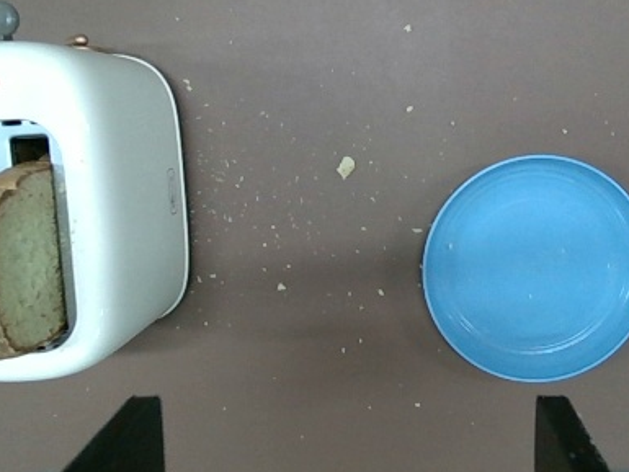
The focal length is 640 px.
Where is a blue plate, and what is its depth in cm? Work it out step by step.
Pixel: (539, 260)
Edge pixels: (538, 155), (538, 381)
Size in pixels = 381 - 155 = 226 px
Real size ≈ 19.8 cm
Depth = focal length · real size / size in pixels = 640 · 19.8 / 226 = 56.1 cm
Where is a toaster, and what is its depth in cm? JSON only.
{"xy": [5, 102], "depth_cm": 39.3}
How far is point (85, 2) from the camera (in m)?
0.55
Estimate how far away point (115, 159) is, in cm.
42.0
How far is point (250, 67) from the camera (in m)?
0.55
